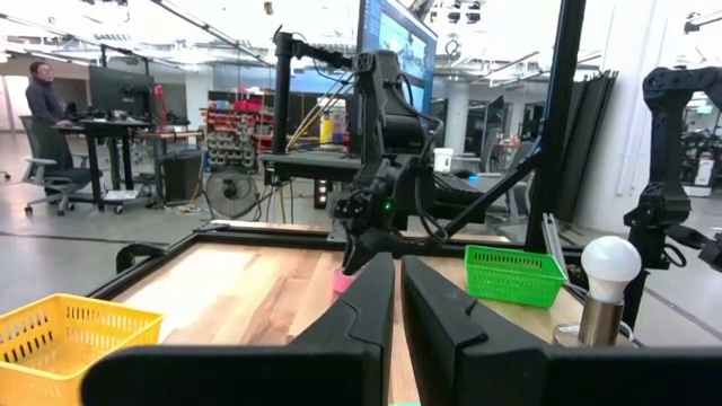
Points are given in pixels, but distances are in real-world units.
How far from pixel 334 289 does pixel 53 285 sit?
2.37m

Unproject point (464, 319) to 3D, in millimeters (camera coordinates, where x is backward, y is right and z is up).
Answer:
(-67, 18, -21)

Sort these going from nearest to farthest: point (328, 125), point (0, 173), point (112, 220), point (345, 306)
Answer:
1. point (345, 306)
2. point (328, 125)
3. point (112, 220)
4. point (0, 173)

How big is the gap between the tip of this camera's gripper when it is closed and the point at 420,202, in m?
0.43

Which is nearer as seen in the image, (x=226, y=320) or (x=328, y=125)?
(x=226, y=320)

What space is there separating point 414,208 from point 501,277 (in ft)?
0.74

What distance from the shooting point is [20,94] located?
4.25 meters

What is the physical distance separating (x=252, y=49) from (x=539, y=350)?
528.5 cm

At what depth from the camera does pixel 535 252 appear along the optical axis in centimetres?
85.7

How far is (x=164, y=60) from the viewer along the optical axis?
4.64 metres

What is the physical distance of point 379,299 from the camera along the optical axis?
76 millimetres

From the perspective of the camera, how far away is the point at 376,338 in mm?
61

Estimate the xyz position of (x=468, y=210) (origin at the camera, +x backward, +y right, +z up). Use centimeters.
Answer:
(-86.2, 24.7, -0.8)

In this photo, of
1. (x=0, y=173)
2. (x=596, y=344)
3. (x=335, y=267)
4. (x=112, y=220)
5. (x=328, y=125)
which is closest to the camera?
(x=596, y=344)

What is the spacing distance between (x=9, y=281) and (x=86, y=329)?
8.268 feet

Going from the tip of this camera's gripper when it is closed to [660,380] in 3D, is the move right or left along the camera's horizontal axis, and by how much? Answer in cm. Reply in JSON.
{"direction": "right", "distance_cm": 1.9}

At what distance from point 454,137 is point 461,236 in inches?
148.22

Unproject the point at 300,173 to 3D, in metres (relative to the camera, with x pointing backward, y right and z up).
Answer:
(-1.237, -0.215, 0.114)

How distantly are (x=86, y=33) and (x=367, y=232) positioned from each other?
5.71m

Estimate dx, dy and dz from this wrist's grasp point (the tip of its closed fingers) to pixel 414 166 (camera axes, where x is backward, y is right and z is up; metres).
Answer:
(-0.417, 0.062, 0.077)

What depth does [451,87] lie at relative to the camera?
4420 millimetres

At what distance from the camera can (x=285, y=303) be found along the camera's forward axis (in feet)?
1.92

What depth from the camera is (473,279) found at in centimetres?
64.8

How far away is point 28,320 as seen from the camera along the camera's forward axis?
1.340 feet

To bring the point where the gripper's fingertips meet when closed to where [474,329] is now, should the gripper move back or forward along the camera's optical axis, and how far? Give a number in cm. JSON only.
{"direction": "back", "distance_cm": 4.6}

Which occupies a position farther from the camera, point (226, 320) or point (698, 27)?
point (698, 27)

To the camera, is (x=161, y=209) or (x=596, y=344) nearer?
(x=596, y=344)
